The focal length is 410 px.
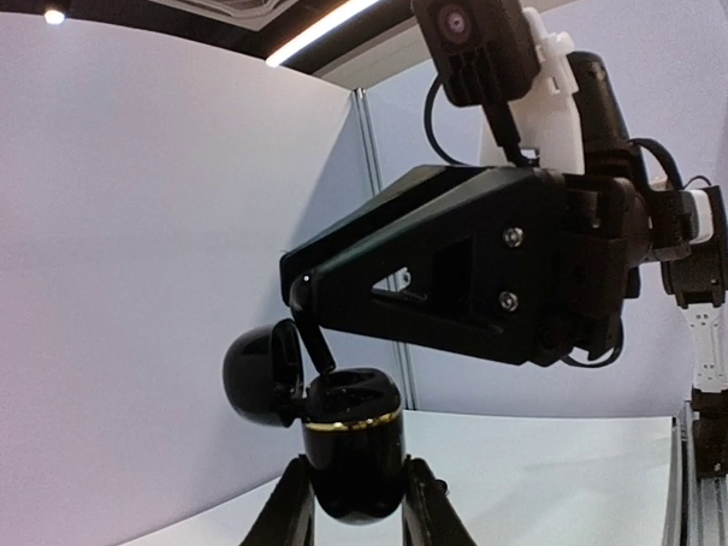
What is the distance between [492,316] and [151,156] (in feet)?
2.351

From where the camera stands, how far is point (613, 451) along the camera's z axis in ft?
1.981

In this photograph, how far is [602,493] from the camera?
0.496 meters

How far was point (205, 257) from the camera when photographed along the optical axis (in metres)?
0.728

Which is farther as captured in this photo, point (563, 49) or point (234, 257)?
point (234, 257)

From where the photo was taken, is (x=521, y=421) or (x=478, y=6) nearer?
(x=478, y=6)

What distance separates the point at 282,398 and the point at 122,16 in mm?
2853

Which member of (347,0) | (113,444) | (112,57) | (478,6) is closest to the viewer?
(478,6)

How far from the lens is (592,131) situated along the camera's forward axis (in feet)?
0.589

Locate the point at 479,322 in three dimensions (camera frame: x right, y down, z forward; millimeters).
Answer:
(36, 16, 125)

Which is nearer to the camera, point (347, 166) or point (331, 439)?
point (331, 439)

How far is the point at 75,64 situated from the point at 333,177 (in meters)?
0.669

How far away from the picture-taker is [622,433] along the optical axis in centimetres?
65.8

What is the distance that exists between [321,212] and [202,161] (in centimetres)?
33.2

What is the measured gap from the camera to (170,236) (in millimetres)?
676

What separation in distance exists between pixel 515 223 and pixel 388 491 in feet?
0.270

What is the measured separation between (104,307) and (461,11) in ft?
2.139

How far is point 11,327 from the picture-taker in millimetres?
444

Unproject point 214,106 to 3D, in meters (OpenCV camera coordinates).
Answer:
(-0.310, -0.347, 0.769)

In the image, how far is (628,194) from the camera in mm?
114

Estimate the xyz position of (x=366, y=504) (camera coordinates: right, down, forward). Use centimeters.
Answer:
(0.1, 5.1, 8.1)

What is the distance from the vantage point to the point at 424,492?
0.077 meters

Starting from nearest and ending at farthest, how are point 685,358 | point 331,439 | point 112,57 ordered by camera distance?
point 331,439, point 112,57, point 685,358
